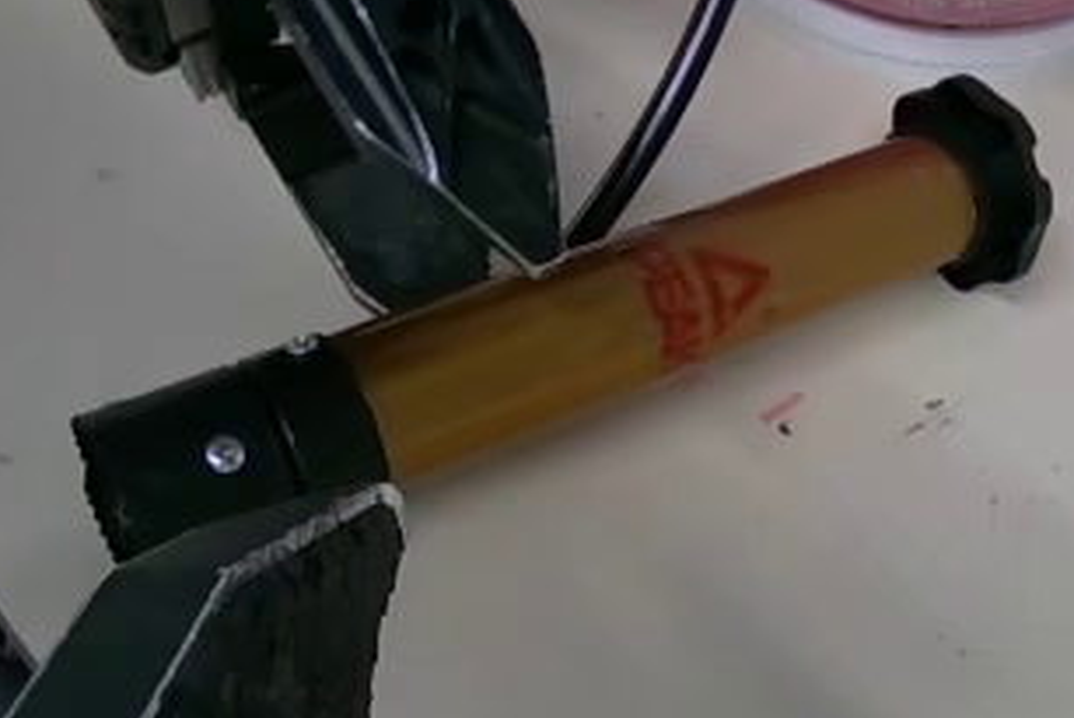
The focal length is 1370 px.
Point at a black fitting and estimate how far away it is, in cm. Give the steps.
Location: (988, 134)
Edge pixels: (946, 83), (1014, 278)
Apparent size = √((1014 − 946)² + (278 − 83)²) = 207 px
Physical size ≈ 4.3 cm
Depth = focal length × physical size ÷ apparent size = 1370 × 4.3 ÷ 207 = 28.5 cm
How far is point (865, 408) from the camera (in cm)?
28.0
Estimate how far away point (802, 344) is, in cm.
28.9
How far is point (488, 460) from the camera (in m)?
0.261
